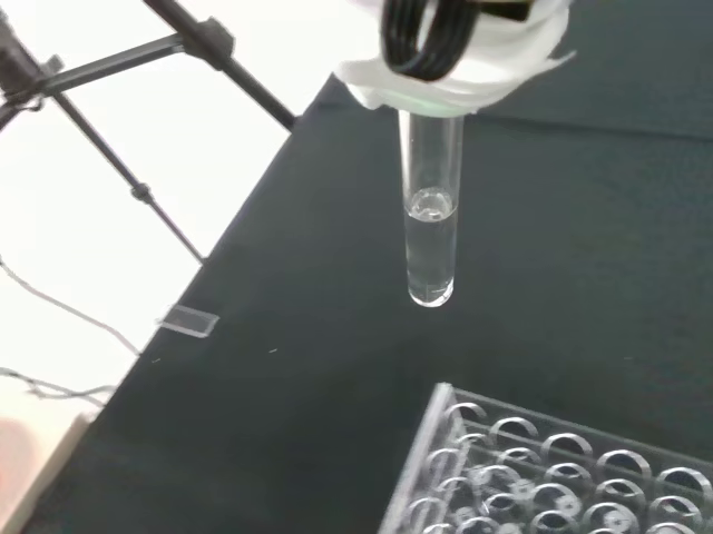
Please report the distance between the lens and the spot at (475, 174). Looking through the camera, the spot at (475, 174) is about 532 mm away.
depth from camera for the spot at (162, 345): The picture puts the spot at (162, 345) at a depth of 499 mm.
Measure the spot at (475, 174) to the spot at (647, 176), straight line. Measured in 3D, the distance from the spot at (475, 174) to the spot at (647, 176) is 123 mm.
